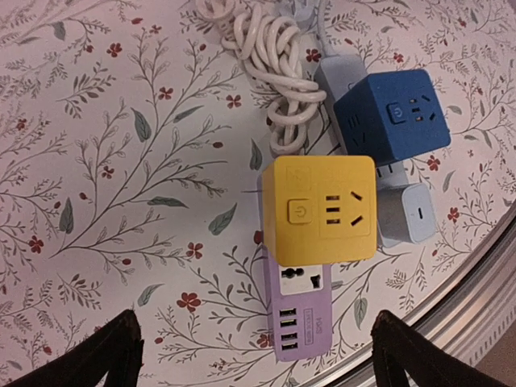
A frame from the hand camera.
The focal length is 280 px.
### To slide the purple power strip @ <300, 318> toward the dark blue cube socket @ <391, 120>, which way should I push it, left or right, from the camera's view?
right

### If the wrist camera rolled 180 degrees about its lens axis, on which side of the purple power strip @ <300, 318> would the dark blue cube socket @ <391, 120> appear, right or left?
left

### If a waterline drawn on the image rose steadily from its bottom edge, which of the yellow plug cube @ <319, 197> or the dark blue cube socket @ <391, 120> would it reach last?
the dark blue cube socket

